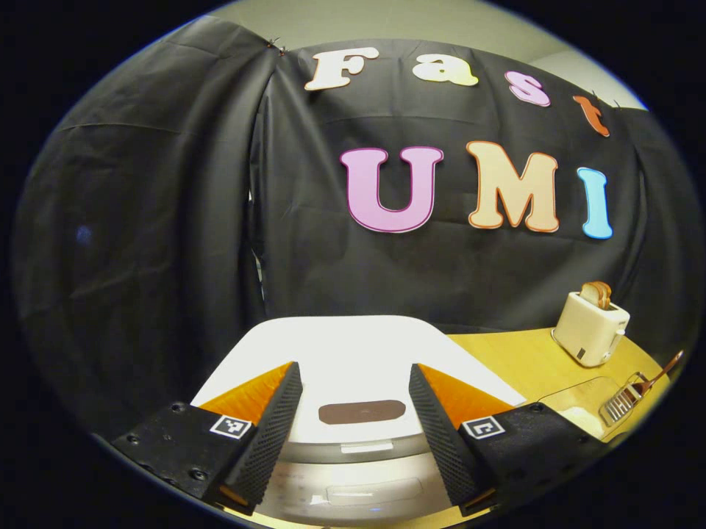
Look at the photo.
Q: If I'm looking through this camera, how far away is the surface at (290, 304)? Use a full sentence.
A: In camera coordinates, the surface at (290, 304) has a depth of 68.3 cm.
Q: Quick one: depth of the surface at (226, 142)? Use a full sentence.
A: The camera is separated from the surface at (226, 142) by 50.2 cm.
Q: Compute the depth difference, the surface at (293, 297) minus the surface at (506, 353). Use a full sentence.
A: With the surface at (506, 353) set to zero depth, the surface at (293, 297) sits at 23.7 cm.
Q: Measure the straight-line distance from the surface at (506, 353) to the surface at (450, 306). Use a full sentence.
A: Going straight from the surface at (506, 353) to the surface at (450, 306) covers 24.5 cm.
Q: I'd like the distance from the camera to the surface at (450, 306). Use a full sentence.
A: The surface at (450, 306) sits 65.2 cm from the camera.
Q: please estimate depth for the surface at (510, 164)
Use a full sentence.
A: The estimated depth of the surface at (510, 164) from the camera is 50.0 cm.
Q: Is the surface at (448, 272) more distant from the camera than 50 cm? Return a boolean.
A: True
Q: Measure how far the surface at (448, 272) and the surface at (293, 297) are from each other. Use a full sentence.
A: The distance of the surface at (448, 272) from the surface at (293, 297) is about 46.5 cm.
